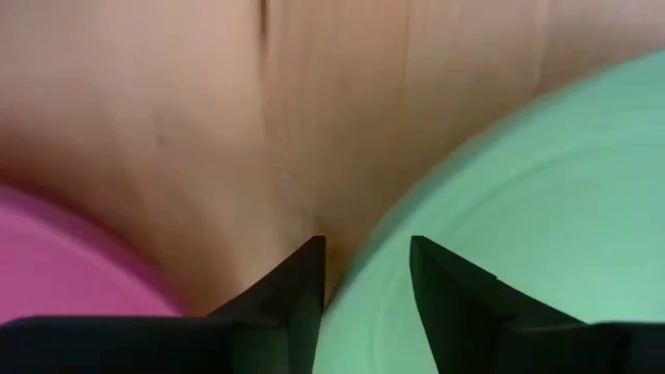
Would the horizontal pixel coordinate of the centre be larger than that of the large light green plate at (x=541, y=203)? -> no
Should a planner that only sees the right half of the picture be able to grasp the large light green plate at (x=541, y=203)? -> yes
